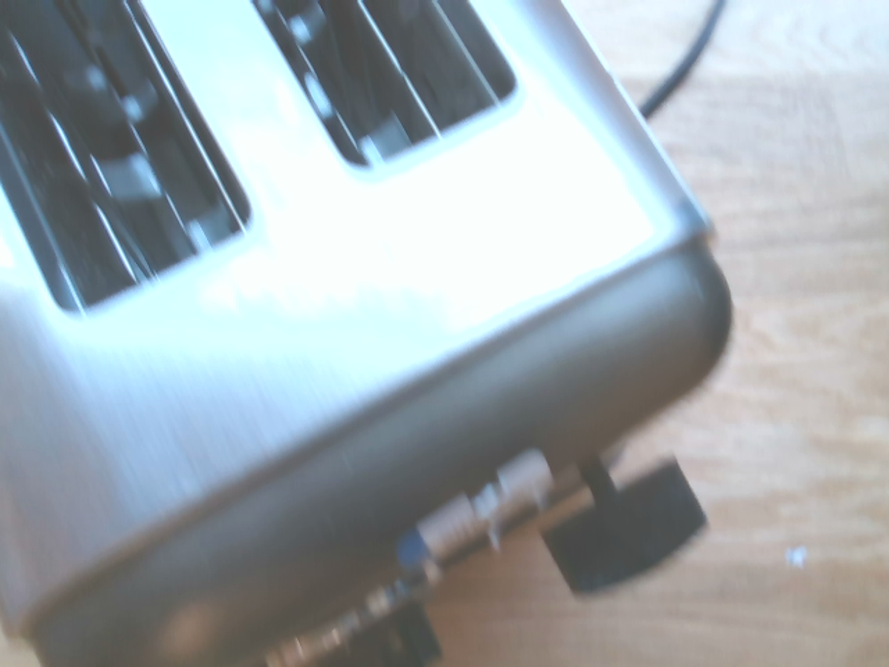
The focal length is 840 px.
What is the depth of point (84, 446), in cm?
14.0
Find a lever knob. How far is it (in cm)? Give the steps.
Pixel: (624, 528)
Edges: (550, 551), (687, 483)
Size in the image = √((687 - 550)² + (551 - 483)²) = 153 px
Physical size ≈ 3.5 cm
Distance from the camera = focal length · physical size / size in the image = 840 · 3.5 / 153 = 19.2 cm
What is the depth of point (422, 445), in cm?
14.5
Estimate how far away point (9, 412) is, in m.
0.142
